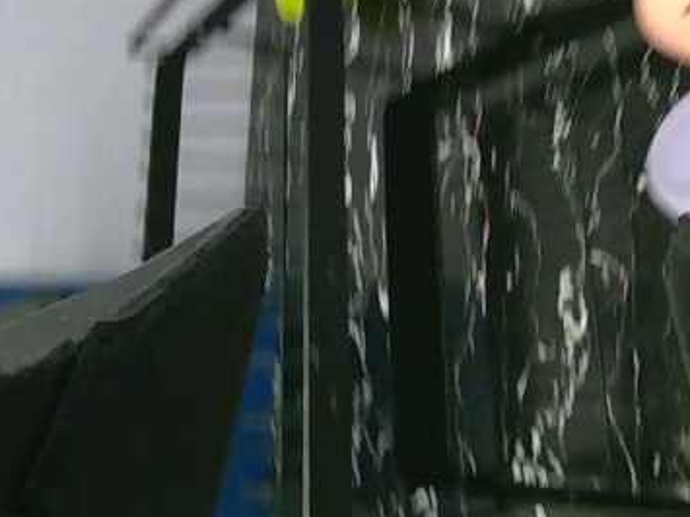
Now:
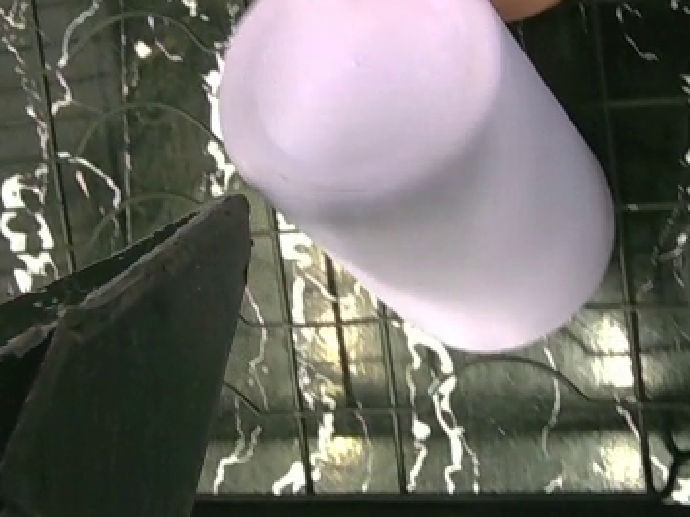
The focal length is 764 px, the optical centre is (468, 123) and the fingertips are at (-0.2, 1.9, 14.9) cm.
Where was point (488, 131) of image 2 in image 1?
out of view
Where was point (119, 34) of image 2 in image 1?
[628, 175]
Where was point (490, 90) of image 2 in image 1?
out of view
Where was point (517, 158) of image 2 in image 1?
out of view
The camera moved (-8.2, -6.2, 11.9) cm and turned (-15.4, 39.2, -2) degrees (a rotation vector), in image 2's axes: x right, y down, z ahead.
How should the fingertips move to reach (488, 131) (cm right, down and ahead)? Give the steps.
Match in image 1: out of view, so can't triangulate
Estimated depth ~ 14.6 cm
Right of the camera = (x - centre x) * depth / focal length = (488 - 468) * 14.6 / 764 = 0.4 cm
Down from the camera = (y - centre y) * depth / focal length = (131 - 123) * 14.6 / 764 = 0.2 cm
Offset = (right, down, depth) - fingertips = (0.4, 0.2, 14.6) - (-0.2, 1.9, 14.9) = (0.6, -1.7, -0.3) cm
Between the fingers? maybe
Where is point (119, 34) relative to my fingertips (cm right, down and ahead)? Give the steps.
Match in image 1: (628, 175)
Lens distortion: small
Without the rotation = (628, 175) rotated by (15.4, -39.2, 2) degrees = (68, -51)
Disparity in y = -51 - 34 = -85 px
Pixels from centre = -51 - 123 = -174 px
Depth = (focal length * move down - pixels from centre * move ahead) / disparity = (764 * (-6.2) - (-174) * 11.9) / (-85) = (-4736.8 - (-2070.6)) / (-85) = -2666.2 / (-85) = 31.4 cm
Right of the camera ~ -14.5 cm
Down from the camera ~ -3.7 cm
Offset = (right, down, depth) - fingertips = (-14.5, -3.7, 31.4) - (-0.2, 1.9, 14.9) = (-14.3, -5.6, 16.5) cm
Between the fingers? no
